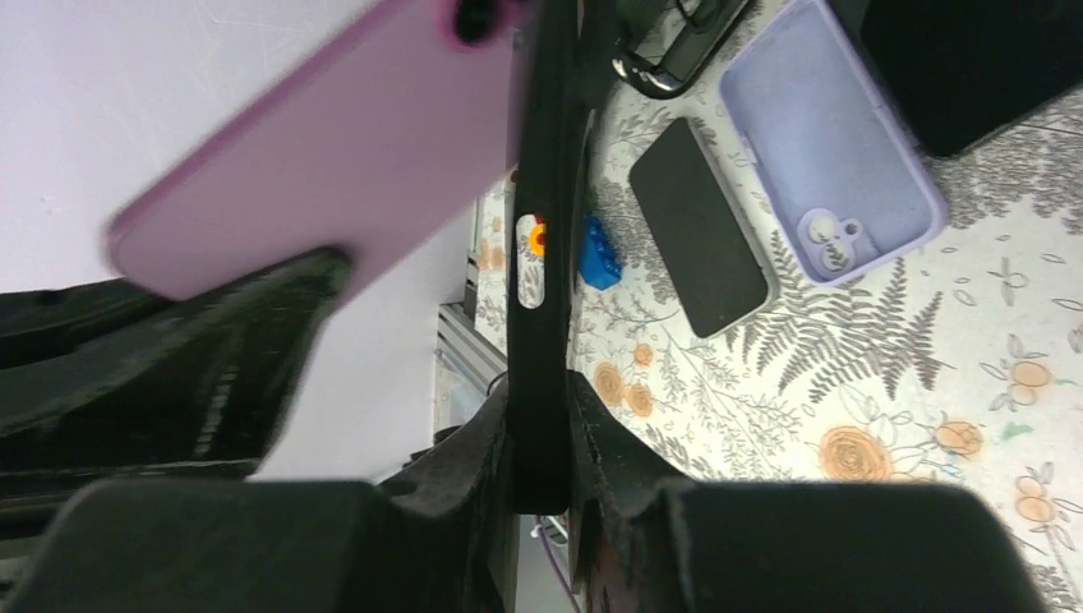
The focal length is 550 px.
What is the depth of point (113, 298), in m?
0.162
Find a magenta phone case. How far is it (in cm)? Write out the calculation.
Location: (363, 152)
Edges: (180, 299), (512, 31)
Size in pixels = √((512 - 180)² + (299 - 31)²) = 427 px
True size ≈ 12.2 cm
Depth = focal length · true size / size in pixels = 550 · 12.2 / 427 = 15.7 cm
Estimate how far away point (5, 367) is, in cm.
14.8
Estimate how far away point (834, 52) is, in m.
0.287
